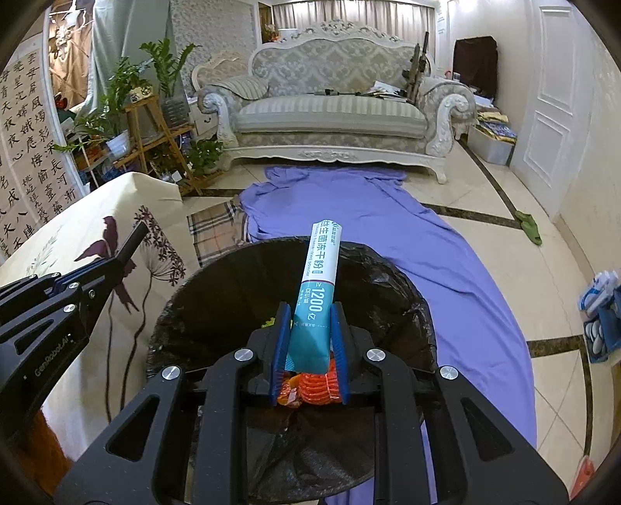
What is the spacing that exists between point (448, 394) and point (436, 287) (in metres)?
0.916

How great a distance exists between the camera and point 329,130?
1350 millimetres

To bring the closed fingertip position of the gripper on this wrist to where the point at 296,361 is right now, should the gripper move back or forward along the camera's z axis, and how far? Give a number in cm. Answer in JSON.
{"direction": "back", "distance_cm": 2.2}

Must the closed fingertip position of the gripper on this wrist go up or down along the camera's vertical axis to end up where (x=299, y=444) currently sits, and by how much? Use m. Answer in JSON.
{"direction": "down", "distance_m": 0.124}

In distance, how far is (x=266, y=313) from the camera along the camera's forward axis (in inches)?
12.11

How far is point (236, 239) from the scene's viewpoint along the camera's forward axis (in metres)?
1.122

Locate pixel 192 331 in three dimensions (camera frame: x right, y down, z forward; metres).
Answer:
(-0.133, 0.090, 0.236)

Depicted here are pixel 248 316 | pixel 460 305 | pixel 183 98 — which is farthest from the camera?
pixel 183 98

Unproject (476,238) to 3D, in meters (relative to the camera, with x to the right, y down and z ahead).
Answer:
(0.861, -0.065, 1.033)

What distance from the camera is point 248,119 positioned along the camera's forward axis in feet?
4.528

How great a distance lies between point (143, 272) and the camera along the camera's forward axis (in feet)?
0.992

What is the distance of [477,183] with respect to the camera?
1.440 meters

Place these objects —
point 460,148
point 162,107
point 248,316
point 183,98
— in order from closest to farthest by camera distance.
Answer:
point 248,316 < point 162,107 < point 183,98 < point 460,148

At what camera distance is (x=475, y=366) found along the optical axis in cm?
59.6

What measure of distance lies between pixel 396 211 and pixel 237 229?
82.5cm

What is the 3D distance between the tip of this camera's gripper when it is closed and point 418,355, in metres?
0.125

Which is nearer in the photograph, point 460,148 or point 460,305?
point 460,305

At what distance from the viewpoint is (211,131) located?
240.1cm

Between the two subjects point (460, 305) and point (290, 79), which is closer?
point (460, 305)

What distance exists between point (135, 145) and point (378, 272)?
1496mm

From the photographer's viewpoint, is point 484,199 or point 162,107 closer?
point 162,107

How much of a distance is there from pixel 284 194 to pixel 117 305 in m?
1.222

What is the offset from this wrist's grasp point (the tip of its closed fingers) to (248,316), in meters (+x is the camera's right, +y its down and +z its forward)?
(-0.083, 0.049, 0.170)

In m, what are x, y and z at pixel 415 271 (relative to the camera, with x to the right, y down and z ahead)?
(0.424, 0.083, 0.905)

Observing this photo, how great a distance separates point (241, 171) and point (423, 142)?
1268mm

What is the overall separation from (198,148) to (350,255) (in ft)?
5.216

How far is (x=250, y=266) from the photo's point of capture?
28.0cm
